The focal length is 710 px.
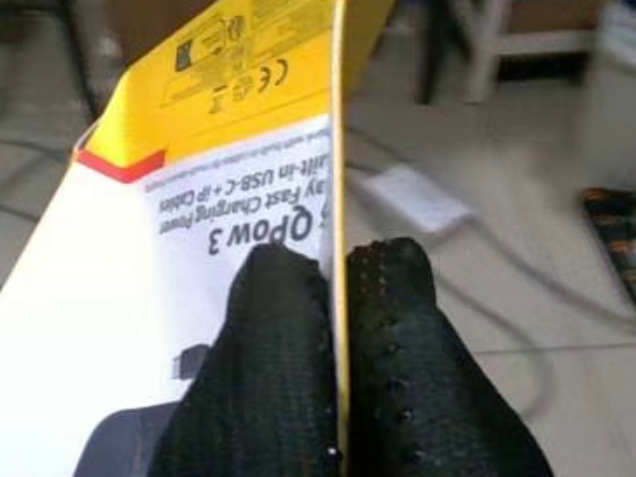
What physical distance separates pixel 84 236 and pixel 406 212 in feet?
2.903

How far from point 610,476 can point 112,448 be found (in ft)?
2.658

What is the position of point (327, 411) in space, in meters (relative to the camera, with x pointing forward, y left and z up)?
(0.064, -0.001, -0.015)

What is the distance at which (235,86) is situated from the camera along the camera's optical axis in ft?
0.469

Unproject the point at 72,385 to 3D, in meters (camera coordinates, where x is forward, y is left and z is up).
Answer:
(0.129, 0.045, -0.027)

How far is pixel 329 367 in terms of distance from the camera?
0.069m

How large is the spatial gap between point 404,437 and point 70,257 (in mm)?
103

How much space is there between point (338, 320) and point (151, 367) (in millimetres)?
67

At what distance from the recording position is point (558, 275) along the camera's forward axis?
98.8cm

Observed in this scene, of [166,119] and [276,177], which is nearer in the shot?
[276,177]

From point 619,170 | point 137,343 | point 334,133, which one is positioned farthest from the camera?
point 619,170

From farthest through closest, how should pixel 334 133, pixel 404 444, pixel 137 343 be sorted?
pixel 137 343 > pixel 334 133 > pixel 404 444

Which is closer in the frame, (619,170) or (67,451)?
(67,451)

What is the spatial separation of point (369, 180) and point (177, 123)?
0.964 meters

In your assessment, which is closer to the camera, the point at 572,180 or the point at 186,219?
the point at 186,219

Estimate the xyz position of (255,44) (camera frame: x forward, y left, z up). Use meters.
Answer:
(0.143, 0.013, 0.040)

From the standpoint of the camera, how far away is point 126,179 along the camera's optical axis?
0.160 meters

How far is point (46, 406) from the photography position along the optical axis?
126 mm

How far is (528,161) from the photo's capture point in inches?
44.72

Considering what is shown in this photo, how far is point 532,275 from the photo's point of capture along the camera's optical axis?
0.988m

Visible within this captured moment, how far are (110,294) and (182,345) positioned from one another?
2.2 cm

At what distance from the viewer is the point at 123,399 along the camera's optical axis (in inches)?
5.07

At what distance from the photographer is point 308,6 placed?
0.440ft
